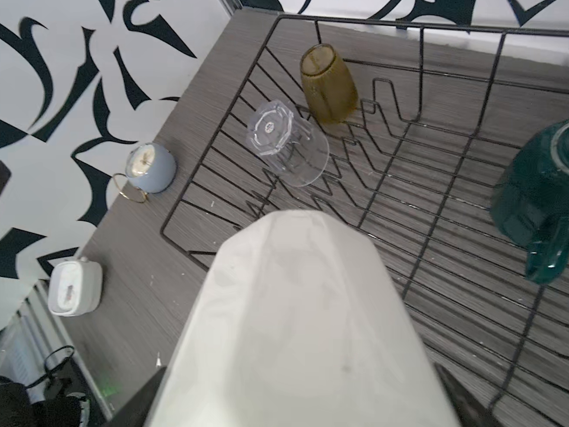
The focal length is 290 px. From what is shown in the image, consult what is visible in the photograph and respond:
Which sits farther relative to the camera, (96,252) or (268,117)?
(96,252)

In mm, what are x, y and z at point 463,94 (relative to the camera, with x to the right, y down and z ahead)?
(244, -152, 381)

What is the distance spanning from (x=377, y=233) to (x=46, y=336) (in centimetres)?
65.9

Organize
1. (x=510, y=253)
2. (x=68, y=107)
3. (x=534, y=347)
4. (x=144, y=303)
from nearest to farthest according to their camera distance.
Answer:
(x=534, y=347), (x=510, y=253), (x=144, y=303), (x=68, y=107)

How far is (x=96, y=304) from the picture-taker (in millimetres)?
557

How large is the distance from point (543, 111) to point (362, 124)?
0.719 ft

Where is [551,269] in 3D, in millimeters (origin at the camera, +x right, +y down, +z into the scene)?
(215, 43, 221)

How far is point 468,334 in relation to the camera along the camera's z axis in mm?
296

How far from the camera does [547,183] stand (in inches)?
7.90

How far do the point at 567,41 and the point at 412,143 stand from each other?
231 mm

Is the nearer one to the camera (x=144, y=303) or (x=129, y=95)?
(x=144, y=303)

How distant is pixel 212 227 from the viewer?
50.0cm

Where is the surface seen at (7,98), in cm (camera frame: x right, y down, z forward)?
(-46.7, -18.2, 51.8)

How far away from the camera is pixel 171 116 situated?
0.647 m

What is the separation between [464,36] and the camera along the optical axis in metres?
0.422

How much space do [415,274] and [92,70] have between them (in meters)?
0.669

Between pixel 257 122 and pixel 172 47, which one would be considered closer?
pixel 257 122

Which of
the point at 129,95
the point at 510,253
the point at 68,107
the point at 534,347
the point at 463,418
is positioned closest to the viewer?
the point at 463,418

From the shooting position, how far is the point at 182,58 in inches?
27.41

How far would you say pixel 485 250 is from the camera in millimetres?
312

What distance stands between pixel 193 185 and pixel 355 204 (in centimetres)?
31.9

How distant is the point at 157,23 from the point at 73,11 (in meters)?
0.149

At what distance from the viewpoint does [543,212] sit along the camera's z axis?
21.5 centimetres
